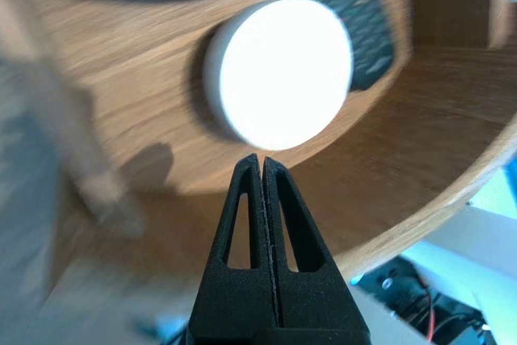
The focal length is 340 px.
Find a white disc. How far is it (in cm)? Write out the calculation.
Pixel: (280, 59)
Edges: (227, 123), (335, 15)
Size in pixels = sqrt((335 - 227)**2 + (123 - 15)**2) = 153 px
Real size ~ 7.9 cm
Depth = focal length * real size / size in pixels = 340 * 7.9 / 153 = 17.6 cm
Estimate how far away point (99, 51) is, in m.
0.178
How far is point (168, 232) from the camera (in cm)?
17.4
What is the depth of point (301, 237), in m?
0.101
